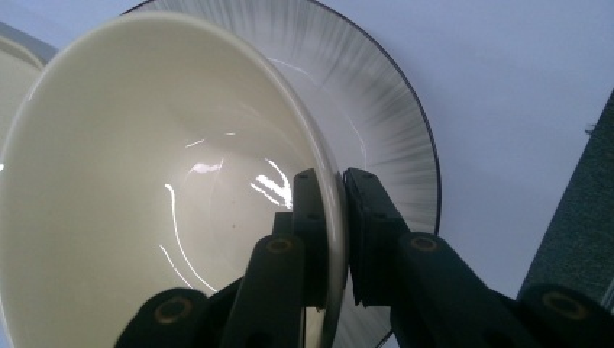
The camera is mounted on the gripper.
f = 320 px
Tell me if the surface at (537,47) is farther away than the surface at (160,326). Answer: Yes.
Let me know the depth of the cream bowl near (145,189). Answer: 137 mm.
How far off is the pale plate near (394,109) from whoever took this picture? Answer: 135 mm.
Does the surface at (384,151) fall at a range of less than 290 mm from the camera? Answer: Yes.
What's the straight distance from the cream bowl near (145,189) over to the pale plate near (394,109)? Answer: 114 mm.
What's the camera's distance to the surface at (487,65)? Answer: 156 mm.
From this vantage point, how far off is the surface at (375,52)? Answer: 132 mm.
